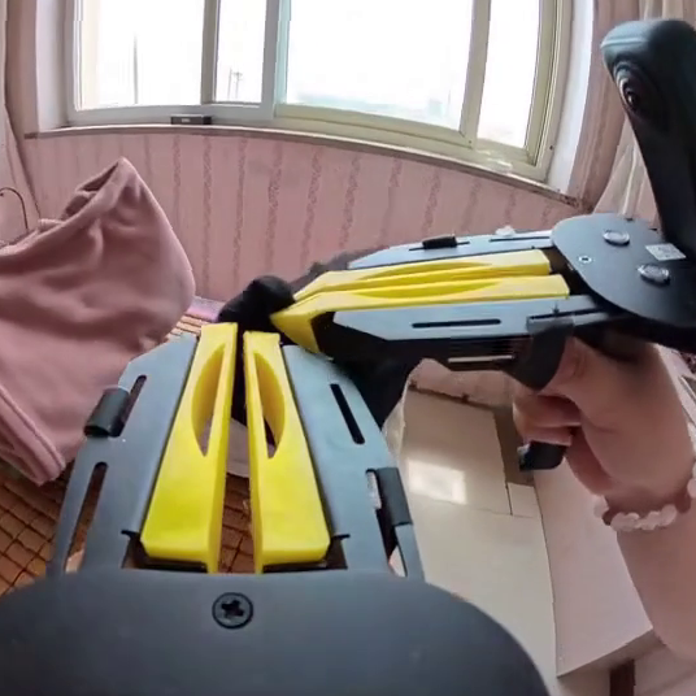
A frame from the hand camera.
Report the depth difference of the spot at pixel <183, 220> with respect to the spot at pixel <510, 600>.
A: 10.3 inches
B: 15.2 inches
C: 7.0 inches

B

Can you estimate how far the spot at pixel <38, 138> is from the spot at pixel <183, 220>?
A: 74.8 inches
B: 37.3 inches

B

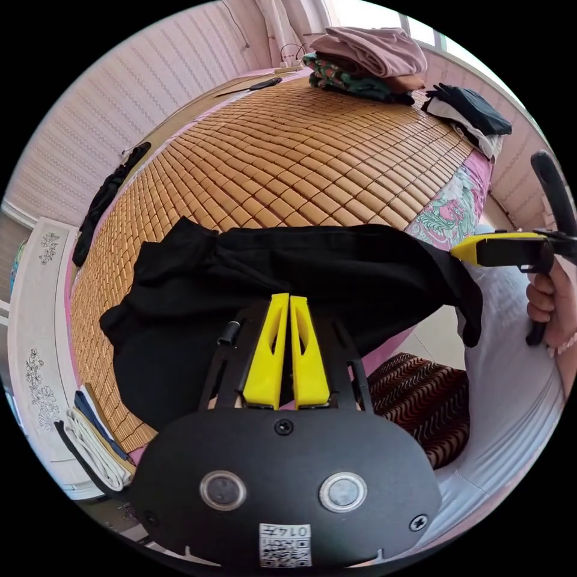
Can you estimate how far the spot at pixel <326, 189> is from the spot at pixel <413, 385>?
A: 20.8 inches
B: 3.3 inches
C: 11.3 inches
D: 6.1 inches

A

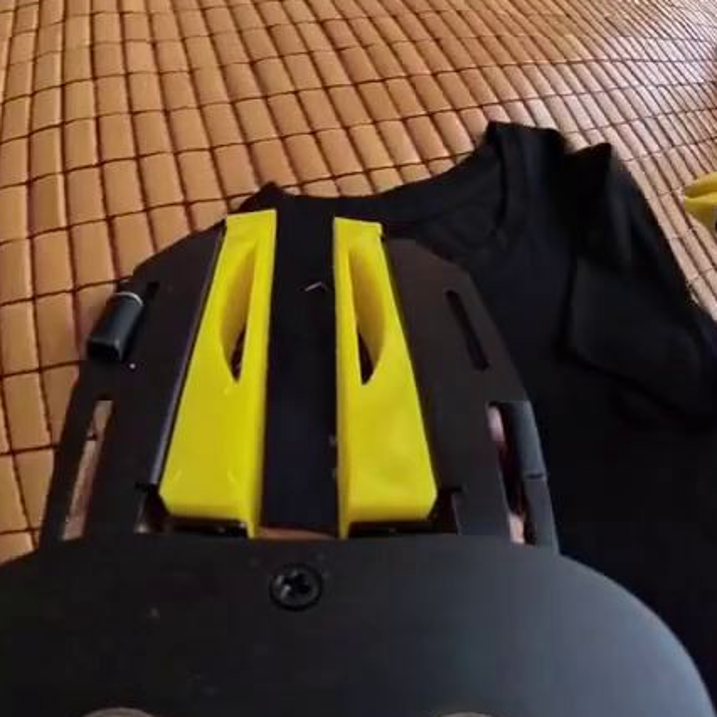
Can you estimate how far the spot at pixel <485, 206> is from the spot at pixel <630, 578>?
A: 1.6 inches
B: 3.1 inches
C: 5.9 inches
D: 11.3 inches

D

